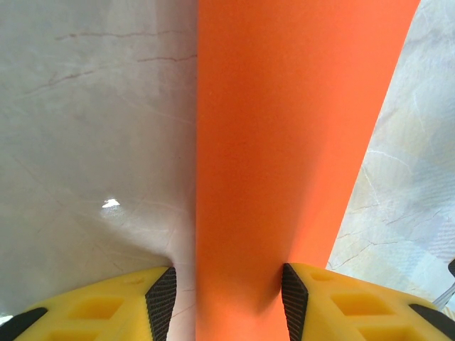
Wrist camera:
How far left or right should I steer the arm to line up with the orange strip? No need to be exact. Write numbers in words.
right two centimetres
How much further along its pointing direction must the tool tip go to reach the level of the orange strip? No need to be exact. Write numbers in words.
one centimetre
